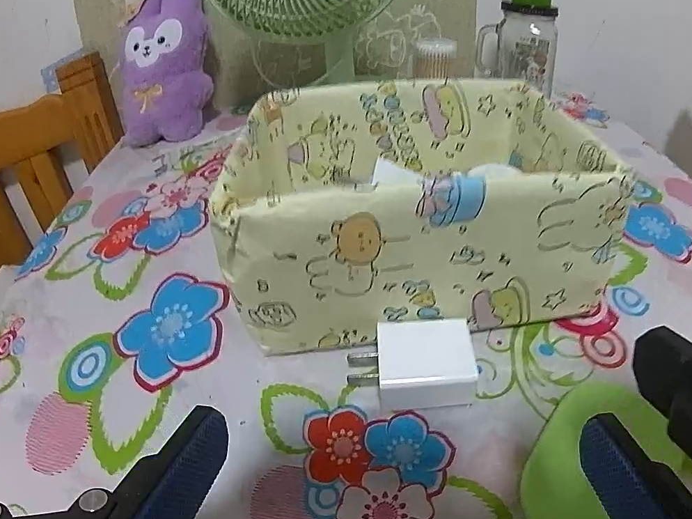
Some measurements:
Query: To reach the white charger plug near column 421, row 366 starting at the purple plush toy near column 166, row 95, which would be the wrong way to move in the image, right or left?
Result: Left
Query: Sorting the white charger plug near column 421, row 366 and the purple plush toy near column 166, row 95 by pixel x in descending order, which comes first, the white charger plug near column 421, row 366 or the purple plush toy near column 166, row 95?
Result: The white charger plug
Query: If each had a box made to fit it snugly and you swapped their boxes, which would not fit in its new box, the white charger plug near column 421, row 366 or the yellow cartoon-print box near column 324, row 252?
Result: The yellow cartoon-print box
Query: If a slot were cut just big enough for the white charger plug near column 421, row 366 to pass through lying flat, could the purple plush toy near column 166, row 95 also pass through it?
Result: No
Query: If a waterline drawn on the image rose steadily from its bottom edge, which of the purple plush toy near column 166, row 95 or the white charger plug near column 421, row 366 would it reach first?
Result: The white charger plug
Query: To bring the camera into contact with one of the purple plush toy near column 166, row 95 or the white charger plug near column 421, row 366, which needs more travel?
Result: The purple plush toy
